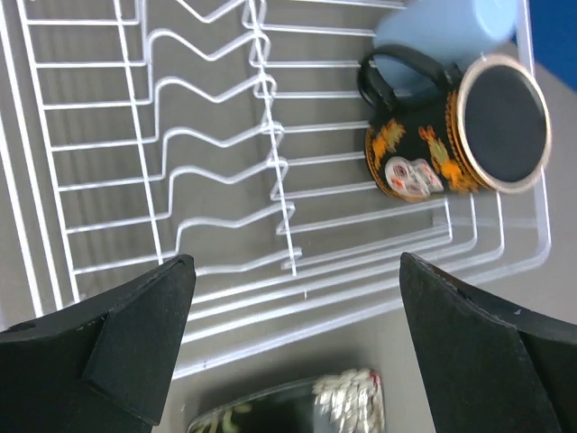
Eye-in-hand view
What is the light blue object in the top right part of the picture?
A cup or mug
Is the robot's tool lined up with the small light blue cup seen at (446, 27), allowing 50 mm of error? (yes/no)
No.
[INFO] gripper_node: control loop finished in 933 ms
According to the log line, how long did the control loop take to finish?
933 ms
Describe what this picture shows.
A gripper's two dark fingers are over a white wire dish rack that holds a black patterned mug and a light blue cup, with another dark patterned object partly visible at the bottom.
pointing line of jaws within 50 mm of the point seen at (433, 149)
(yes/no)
No.
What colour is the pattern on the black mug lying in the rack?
Mostly orange, with a pale patch
